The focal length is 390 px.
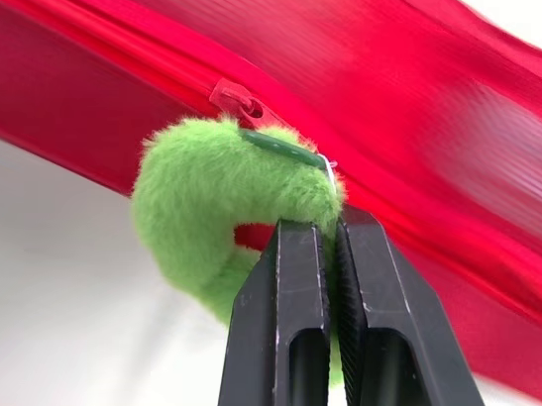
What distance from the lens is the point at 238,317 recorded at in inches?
2.43

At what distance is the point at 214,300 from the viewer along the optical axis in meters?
0.10

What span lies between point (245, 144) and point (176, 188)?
18 millimetres

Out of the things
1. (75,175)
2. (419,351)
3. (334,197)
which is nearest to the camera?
(419,351)

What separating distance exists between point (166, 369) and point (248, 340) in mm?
93

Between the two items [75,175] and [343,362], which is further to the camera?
[75,175]

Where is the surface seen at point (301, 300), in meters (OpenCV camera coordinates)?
(0.005, 0.015, 0.062)

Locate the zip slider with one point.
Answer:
[233, 99]

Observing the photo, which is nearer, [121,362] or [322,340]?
[322,340]

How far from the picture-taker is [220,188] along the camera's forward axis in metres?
0.09

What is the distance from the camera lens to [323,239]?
8.0cm

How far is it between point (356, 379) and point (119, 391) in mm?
102

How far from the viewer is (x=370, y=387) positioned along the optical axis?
63mm

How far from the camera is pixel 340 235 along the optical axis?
0.08m

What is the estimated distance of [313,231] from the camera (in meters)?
0.08

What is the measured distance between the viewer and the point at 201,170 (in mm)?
86

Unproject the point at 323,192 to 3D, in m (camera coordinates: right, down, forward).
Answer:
(0.011, -0.002, 0.081)

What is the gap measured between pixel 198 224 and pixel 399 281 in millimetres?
47
